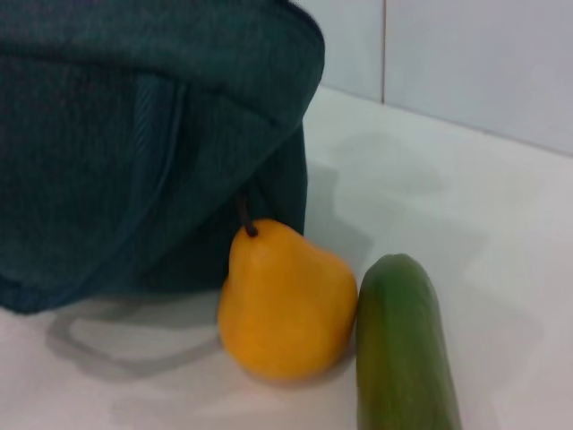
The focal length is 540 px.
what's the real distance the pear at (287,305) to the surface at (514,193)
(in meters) Around 0.218 metres
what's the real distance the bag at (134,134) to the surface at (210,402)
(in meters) Around 0.133 metres
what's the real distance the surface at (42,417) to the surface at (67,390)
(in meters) Around 0.017 metres
